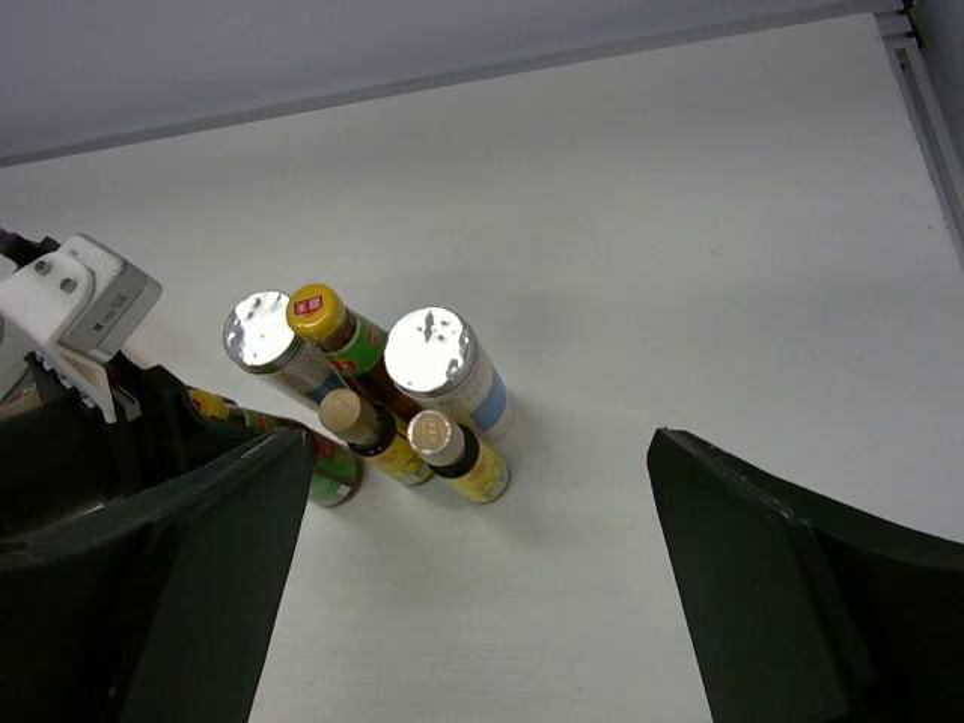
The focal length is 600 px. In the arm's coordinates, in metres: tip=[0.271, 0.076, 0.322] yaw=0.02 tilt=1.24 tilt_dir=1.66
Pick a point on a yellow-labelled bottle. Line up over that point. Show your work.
Yellow-labelled bottle: pixel (457, 455)
Where the gripper would land: (575, 542)
Offset right in the picture ~ -0.056 m
Offset up in the picture ~ 0.041 m
Picture right, in the arm's axes = (cos(yaw), sin(yaw)) = (cos(0.02), sin(0.02)) = (1.000, 0.020)
Picture up, in the arm's axes = (-sin(yaw), cos(yaw)) = (-0.020, 1.000)
Move = offset right * picture right + offset up * picture up = -0.056 * (1.000, 0.020) + 0.041 * (-0.020, 1.000) = (-0.057, 0.040) m
Target = tip + move = (0.271, 0.076) + (-0.057, 0.040) = (0.214, 0.116) m
Distance to move = sqrt((-0.057)**2 + 0.040**2) = 0.070 m
Lined up already (within 0.02 m)? 0.070 >= 0.02, so no
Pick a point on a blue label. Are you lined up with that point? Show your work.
Blue label: pixel (487, 414)
Where the gripper would land: (575, 542)
Offset right in the picture ~ -0.050 m
Offset up in the picture ~ 0.082 m
Picture right, in the arm's axes = (cos(yaw), sin(yaw)) = (cos(0.02), sin(0.02)) = (1.000, 0.020)
Picture up, in the arm's axes = (-sin(yaw), cos(yaw)) = (-0.020, 1.000)
Move = offset right * picture right + offset up * picture up = -0.050 * (1.000, 0.020) + 0.082 * (-0.020, 1.000) = (-0.052, 0.081) m
Target = tip + move = (0.271, 0.076) + (-0.052, 0.081) = (0.219, 0.157) m
Distance to move = sqrt((-0.052)**2 + 0.081**2) = 0.096 m
Lined up (within 0.02 m)? 0.096 >= 0.02, so no
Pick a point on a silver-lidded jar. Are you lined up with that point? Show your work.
Silver-lidded jar: pixel (262, 345)
Where the gripper would land: (575, 542)
Offset right in the picture ~ -0.184 m
Offset up in the picture ~ 0.117 m
Picture right, in the arm's axes = (cos(yaw), sin(yaw)) = (cos(0.02), sin(0.02)) = (1.000, 0.020)
Picture up, in the arm's axes = (-sin(yaw), cos(yaw)) = (-0.020, 1.000)
Move = offset right * picture right + offset up * picture up = -0.184 * (1.000, 0.020) + 0.117 * (-0.020, 1.000) = (-0.186, 0.113) m
Target = tip + move = (0.271, 0.076) + (-0.186, 0.113) = (0.085, 0.189) m
Distance to move = sqrt((-0.186)**2 + 0.113**2) = 0.218 m
Lined up (within 0.02 m)? 0.218 >= 0.02, so no
